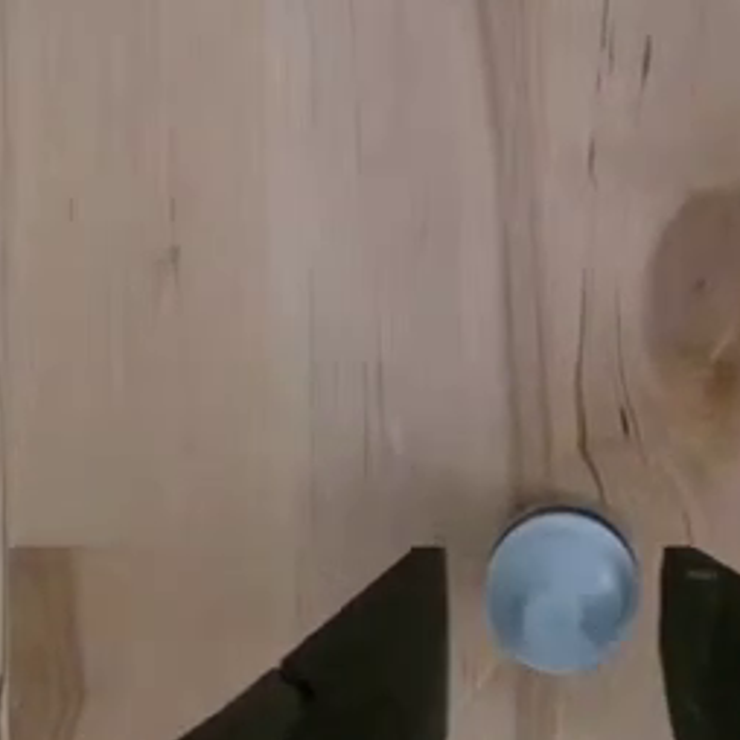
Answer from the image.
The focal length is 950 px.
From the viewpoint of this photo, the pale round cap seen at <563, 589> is ten centimetres away.
